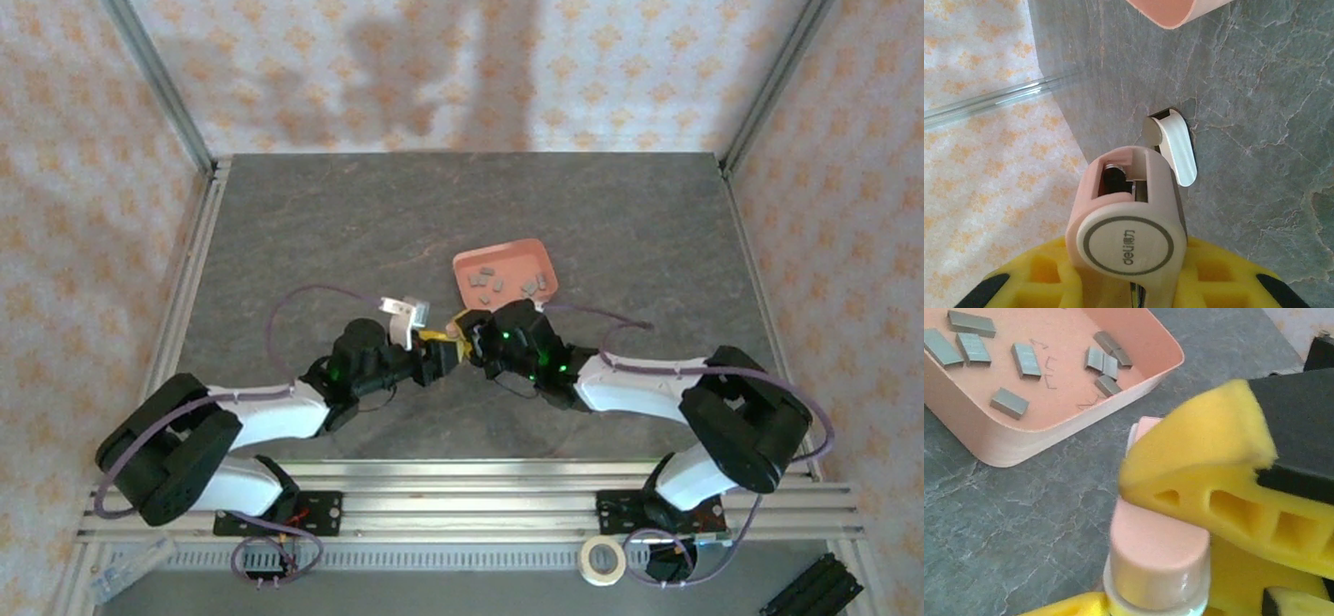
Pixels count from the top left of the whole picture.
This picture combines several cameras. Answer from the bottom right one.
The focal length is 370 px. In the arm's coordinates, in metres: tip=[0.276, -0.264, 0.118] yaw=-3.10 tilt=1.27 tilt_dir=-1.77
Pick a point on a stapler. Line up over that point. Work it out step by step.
Stapler: at (1159, 564)
Spot straight below the gripper: (1187, 607)
Gap right in the picture ≈ -0.019 m
Gap up in the picture ≈ -0.001 m
Picture right, in the arm's axes = (cos(yaw), sin(yaw)) = (cos(-3.10), sin(-3.10)) = (-0.999, -0.042)
Picture up, in the arm's axes = (-sin(yaw), cos(yaw)) = (0.042, -0.999)
Move = gap right × picture right + gap up × picture up = -0.019 × (-0.999, -0.042) + (-0.001) × (0.042, -0.999) = (0.019, 0.002) m
Goal = tip + move = (0.276, -0.264) + (0.019, 0.002) = (0.295, -0.262) m
Length of the move = √(0.019² + 0.002²) = 0.019 m
Lined up already (within 0.02 m)? 0.019 < 0.02, so yes
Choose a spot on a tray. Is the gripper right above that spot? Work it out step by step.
Tray: at (1028, 446)
Spot straight below the gripper: (1187, 607)
Gap right in the picture ≈ -0.043 m
Gap up in the picture ≈ 0.097 m
Picture right, in the arm's axes = (cos(yaw), sin(yaw)) = (cos(-3.10), sin(-3.10)) = (-0.999, -0.042)
Picture up, in the arm's axes = (-sin(yaw), cos(yaw)) = (0.042, -0.999)
Move = gap right × picture right + gap up × picture up = -0.043 × (-0.999, -0.042) + 0.097 × (0.042, -0.999) = (0.047, -0.095) m
Goal = tip + move = (0.276, -0.264) + (0.047, -0.095) = (0.323, -0.359) m
Length of the move = √(0.047² + (-0.095)²) = 0.106 m
Lined up (within 0.02 m)? 0.106 ≥ 0.02, so no
